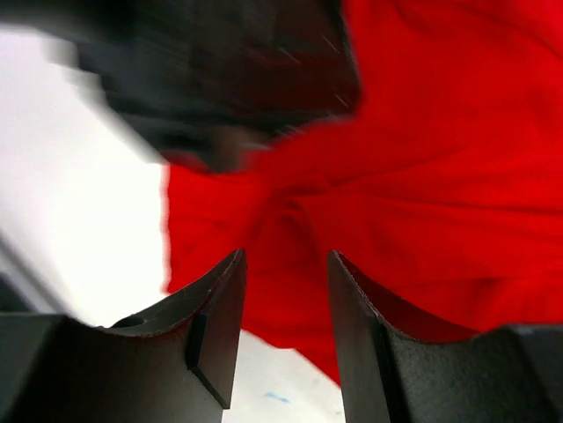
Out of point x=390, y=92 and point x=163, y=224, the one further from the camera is point x=163, y=224.
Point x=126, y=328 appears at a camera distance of 2.6 in.
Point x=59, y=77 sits 10.9 in from the camera.
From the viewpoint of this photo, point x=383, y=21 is 7.7 in away.
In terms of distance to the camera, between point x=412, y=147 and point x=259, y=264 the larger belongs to point x=259, y=264.
